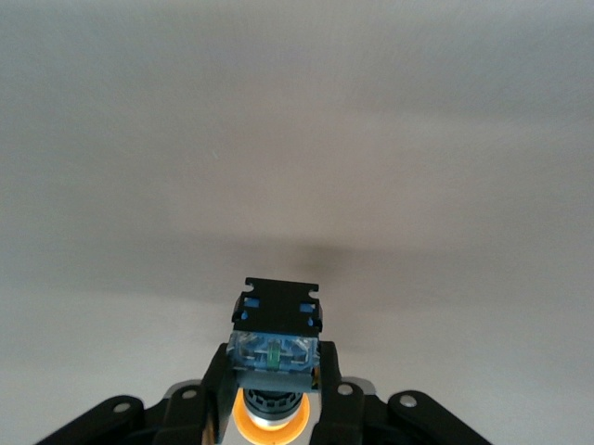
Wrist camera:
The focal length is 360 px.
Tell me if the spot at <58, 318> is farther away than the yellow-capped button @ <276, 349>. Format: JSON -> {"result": true}
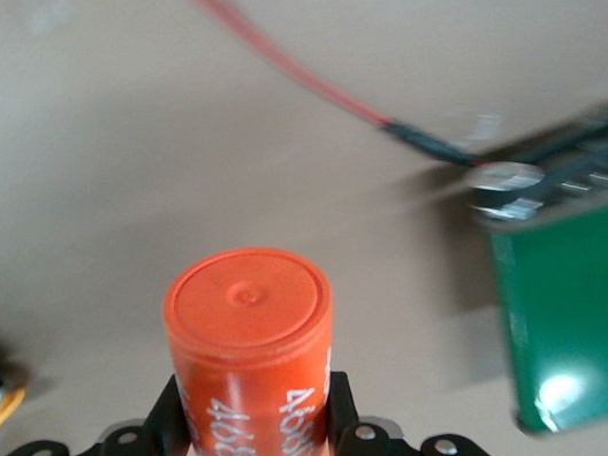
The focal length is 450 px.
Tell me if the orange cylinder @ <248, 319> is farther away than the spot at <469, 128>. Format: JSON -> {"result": false}
